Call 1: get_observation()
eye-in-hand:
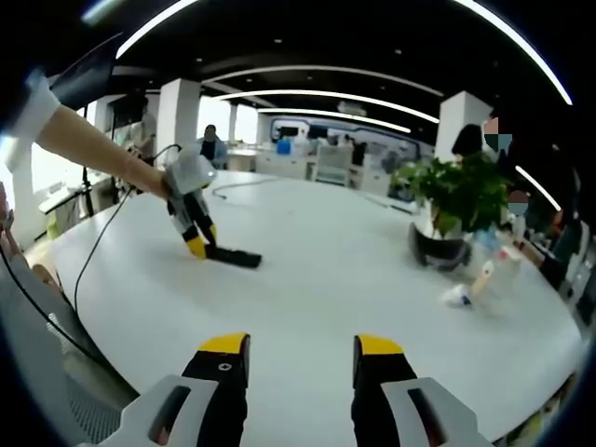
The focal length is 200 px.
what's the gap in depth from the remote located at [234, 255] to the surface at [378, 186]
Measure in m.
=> About 2.073 metres.
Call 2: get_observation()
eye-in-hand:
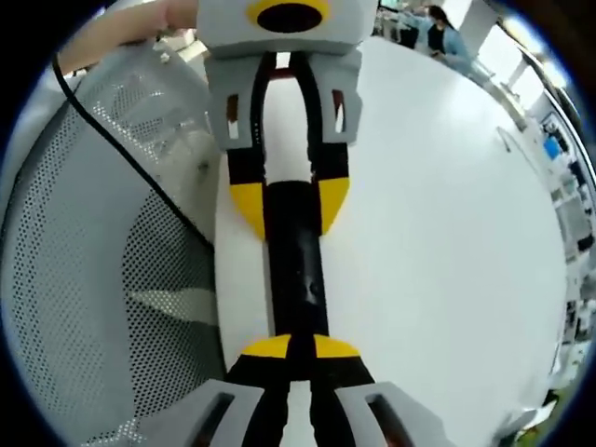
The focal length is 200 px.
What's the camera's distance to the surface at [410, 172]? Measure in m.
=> About 0.174 metres.
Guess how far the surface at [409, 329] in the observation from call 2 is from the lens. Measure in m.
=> About 0.135 metres.
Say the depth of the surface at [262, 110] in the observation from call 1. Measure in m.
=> About 4.286 metres.
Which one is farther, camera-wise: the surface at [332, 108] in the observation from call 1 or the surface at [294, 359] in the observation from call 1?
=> The surface at [332, 108] in the observation from call 1.
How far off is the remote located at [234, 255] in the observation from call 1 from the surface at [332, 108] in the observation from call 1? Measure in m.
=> About 5.032 metres.
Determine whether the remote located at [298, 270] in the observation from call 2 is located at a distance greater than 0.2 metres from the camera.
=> No.
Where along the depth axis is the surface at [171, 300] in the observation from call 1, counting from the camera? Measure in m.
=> About 0.240 metres.
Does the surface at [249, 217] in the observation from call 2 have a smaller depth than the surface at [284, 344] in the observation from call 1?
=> Yes.
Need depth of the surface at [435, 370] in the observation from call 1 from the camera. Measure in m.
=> About 0.171 metres.
